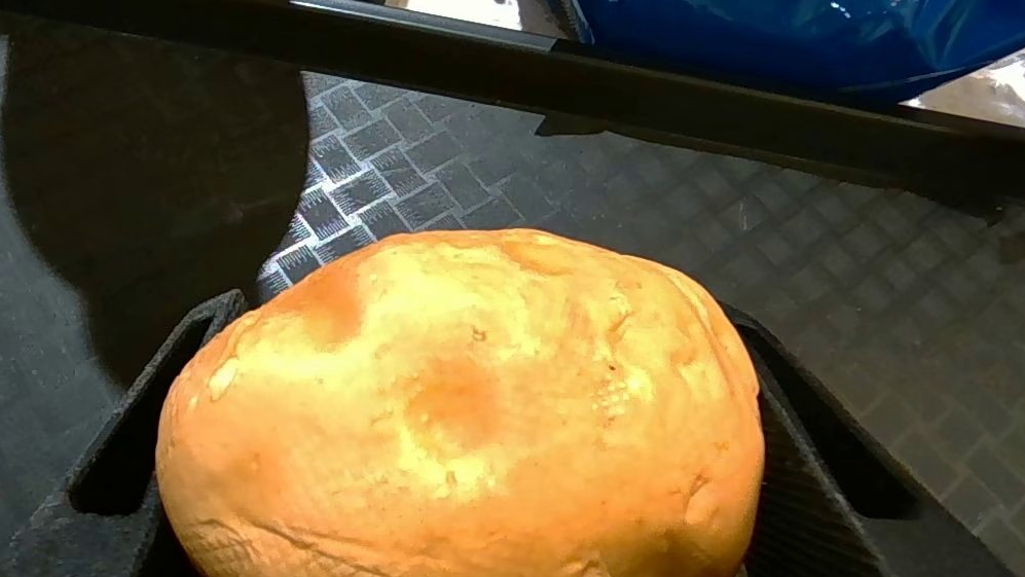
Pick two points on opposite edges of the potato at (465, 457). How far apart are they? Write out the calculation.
Real span: about 7.0 cm
Endpoints: (154, 466), (764, 450)
Span in pixels = sqrt((764 - 154)^2 + (466 - 450)^2) = 610 px
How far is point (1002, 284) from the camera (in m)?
0.16
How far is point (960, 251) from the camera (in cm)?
16.2
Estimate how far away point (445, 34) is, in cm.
15.3
